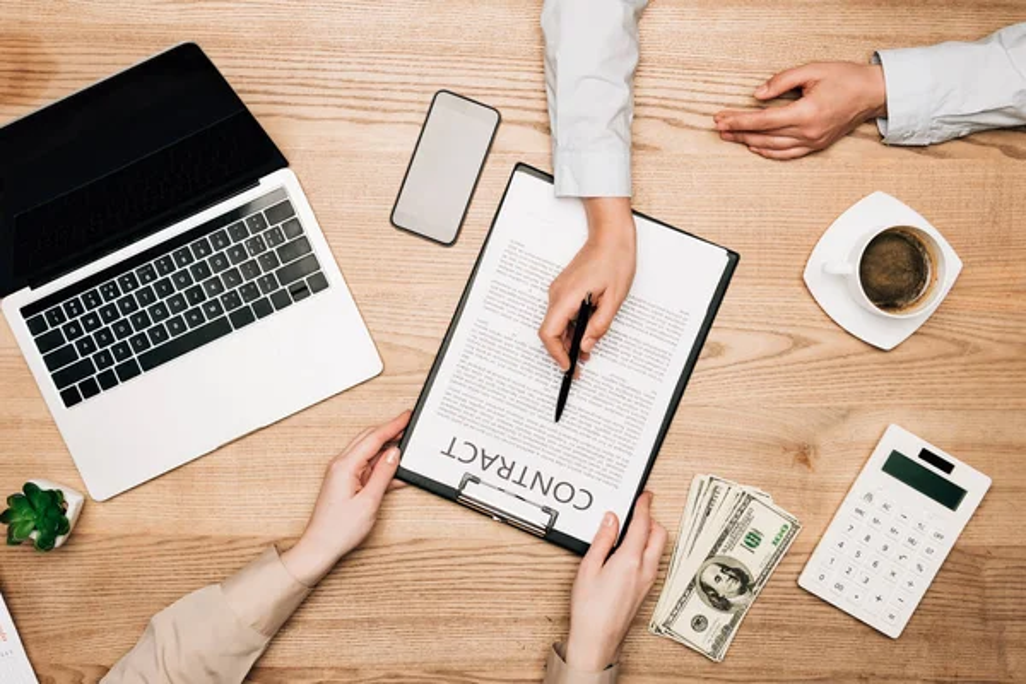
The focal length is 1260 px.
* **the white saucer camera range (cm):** 117.2
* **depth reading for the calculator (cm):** 117.3
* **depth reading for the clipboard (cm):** 116.2
